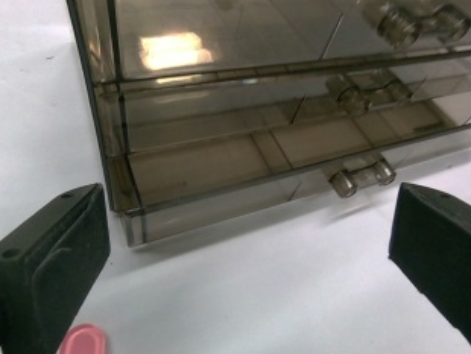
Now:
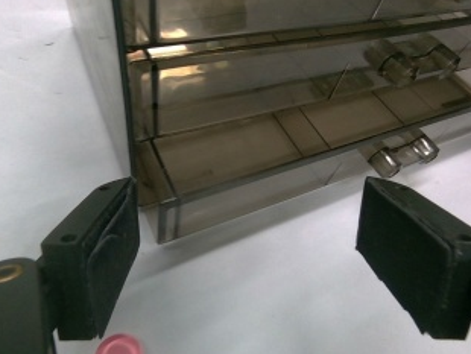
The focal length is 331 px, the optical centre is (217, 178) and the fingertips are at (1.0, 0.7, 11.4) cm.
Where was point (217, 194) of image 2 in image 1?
[181, 205]
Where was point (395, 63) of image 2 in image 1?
[351, 95]
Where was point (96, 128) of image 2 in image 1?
[85, 138]
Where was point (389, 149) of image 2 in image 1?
[348, 171]
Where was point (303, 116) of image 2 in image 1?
[271, 137]
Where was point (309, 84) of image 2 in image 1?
[276, 109]
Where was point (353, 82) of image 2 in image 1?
[324, 107]
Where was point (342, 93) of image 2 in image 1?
[304, 119]
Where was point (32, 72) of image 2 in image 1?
[32, 83]
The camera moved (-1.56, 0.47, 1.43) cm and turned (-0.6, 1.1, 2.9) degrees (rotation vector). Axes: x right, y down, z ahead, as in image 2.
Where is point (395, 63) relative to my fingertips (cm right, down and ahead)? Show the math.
In image 1: (351, 95)
Lens distortion: small
With the camera's turn undone = (351, 95) rotated by (0.6, -1.1, -2.9) degrees = (340, 85)
Disparity in x = 340 - 395 = -55 px
Pixels from centre = 340 - 217 = 123 px
Depth = (focal length * move right - pixels from centre * move ahead) / disparity = (331 * (-1.56) - 123 * 1.43) / (-55) = (-516.36 - 175.89) / (-55) = -692.25 / (-55) = 12.6 cm
Right of the camera = (x - centre x) * depth / focal length = (395 - 217) * 12.6 / 331 = 6.8 cm
Down from the camera = (y - centre y) * depth / focal length = (63 - 178) * 12.6 / 331 = -4.4 cm
Offset = (right, down, depth) - fingertips = (6.8, -4.4, 12.6) - (1.0, 0.7, 11.4) = (5.8, -5.1, 1.2) cm
Would the fingertips close on that exact spot? no
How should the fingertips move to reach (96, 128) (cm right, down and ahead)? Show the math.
In image 1: (85, 138)
Lens distortion: small
With the camera's turn undone = (85, 138) rotated by (0.6, -1.1, -2.9) degrees = (75, 141)
Disparity in x = 75 - 96 = -21 px
Pixels from centre = 75 - 217 = -142 px
Depth = (focal length * move right - pixels from centre * move ahead) / disparity = (331 * (-1.56) - (-142) * 1.43) / (-21) = (-516.36 - (-203.06)) / (-21) = -313.3 / (-21) = 14.9 cm
Right of the camera = (x - centre x) * depth / focal length = (96 - 217) * 14.9 / 331 = -5.4 cm
Down from the camera = (y - centre y) * depth / focal length = (128 - 178) * 14.9 / 331 = -2.3 cm
Offset = (right, down, depth) - fingertips = (-5.4, -2.3, 14.9) - (1.0, 0.7, 11.4) = (-6.4, -3.0, 3.5) cm
Would the fingertips close on that exact spot? no
